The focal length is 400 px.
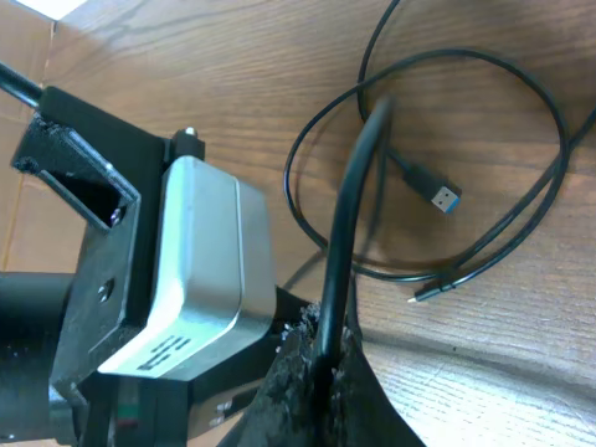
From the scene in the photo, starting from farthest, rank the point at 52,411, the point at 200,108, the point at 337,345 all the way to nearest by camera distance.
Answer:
the point at 200,108 > the point at 52,411 > the point at 337,345

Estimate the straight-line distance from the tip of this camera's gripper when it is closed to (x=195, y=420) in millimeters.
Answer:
57

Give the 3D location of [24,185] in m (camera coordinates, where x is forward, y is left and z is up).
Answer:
(0.781, 0.521, 0.072)

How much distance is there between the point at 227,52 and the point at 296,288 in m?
0.263

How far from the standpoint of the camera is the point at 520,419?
20.5 centimetres

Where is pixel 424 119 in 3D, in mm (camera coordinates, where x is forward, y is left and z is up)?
(266, -85, 69)

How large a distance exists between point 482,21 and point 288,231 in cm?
20.0

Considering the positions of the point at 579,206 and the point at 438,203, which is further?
the point at 438,203

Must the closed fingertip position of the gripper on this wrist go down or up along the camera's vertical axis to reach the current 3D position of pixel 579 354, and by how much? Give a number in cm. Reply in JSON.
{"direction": "down", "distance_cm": 3.0}

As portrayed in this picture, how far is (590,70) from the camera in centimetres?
20.8

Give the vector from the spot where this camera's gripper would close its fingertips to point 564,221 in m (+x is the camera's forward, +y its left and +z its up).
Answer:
(0.111, -0.137, 0.035)

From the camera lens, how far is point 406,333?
0.827 feet

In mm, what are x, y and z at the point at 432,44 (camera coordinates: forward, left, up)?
(271, -92, 123)

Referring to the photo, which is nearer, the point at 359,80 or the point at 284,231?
the point at 359,80

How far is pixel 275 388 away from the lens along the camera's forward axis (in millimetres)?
72

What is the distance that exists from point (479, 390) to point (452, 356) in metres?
0.022

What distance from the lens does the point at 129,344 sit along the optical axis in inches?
3.60

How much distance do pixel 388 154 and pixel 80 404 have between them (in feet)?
0.754

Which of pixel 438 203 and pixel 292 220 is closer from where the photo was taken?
pixel 438 203

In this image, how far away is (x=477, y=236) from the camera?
0.763 feet

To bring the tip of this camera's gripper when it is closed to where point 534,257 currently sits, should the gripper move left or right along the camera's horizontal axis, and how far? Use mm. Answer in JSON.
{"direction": "right", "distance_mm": 125}

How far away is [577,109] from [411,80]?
0.348 feet

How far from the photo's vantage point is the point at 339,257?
0.290 ft

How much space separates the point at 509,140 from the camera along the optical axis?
229 mm

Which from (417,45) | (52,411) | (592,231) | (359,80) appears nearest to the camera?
(52,411)

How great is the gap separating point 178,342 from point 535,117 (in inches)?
8.86

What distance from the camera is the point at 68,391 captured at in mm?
115
